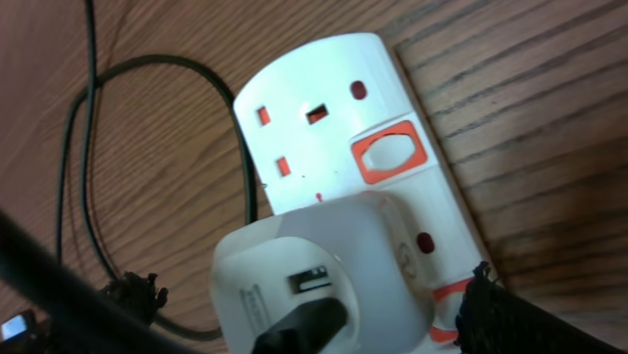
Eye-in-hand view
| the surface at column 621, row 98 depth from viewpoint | 9.6 centimetres |
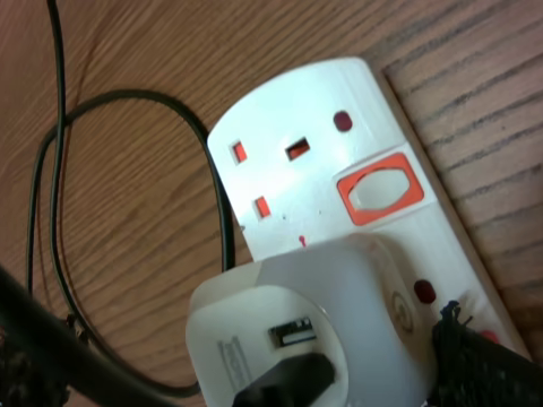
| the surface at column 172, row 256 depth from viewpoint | 19.9 centimetres |
